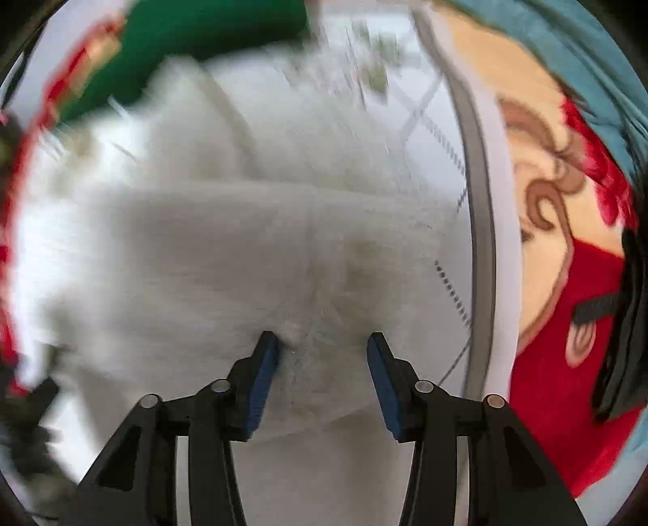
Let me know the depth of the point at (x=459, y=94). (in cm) Approximately 11.0 centimetres.
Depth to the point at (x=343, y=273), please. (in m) Approximately 0.114 metres.
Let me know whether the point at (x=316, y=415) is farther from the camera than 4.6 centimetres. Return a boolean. True
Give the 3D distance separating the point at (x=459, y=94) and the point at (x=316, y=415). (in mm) Approximately 208 millimetres.
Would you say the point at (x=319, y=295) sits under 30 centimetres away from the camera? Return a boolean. True
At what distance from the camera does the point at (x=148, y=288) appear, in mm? Approximately 113 millimetres.
